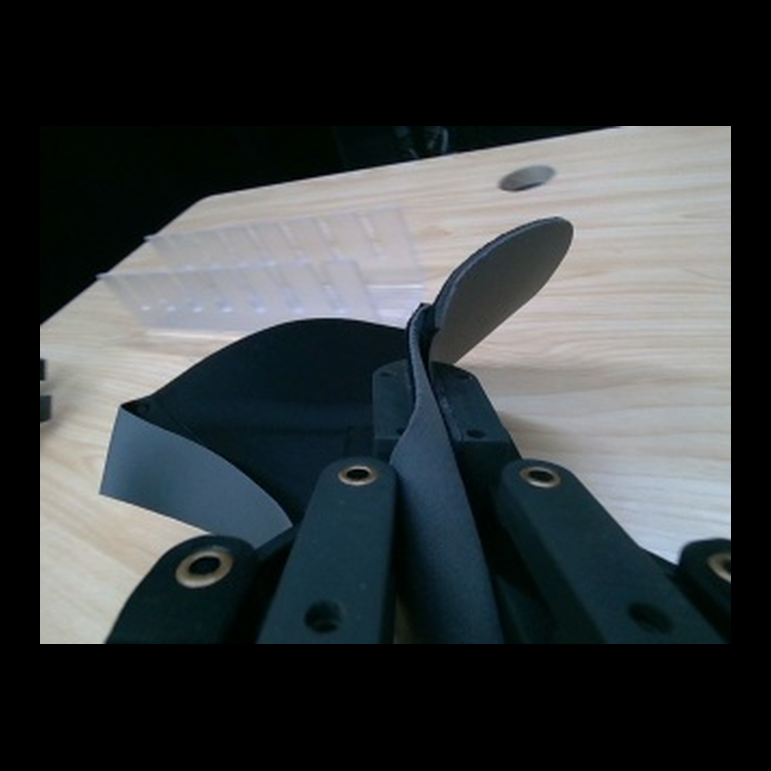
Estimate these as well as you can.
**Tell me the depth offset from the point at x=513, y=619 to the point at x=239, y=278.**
Around 27.2 cm.

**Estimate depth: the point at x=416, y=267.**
Around 33.8 cm.

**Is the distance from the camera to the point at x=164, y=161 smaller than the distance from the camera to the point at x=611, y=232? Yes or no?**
No.

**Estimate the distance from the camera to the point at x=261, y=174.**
Around 141.3 cm.

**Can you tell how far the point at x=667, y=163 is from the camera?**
Around 36.7 cm.

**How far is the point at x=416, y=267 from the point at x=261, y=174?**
Around 127.6 cm.

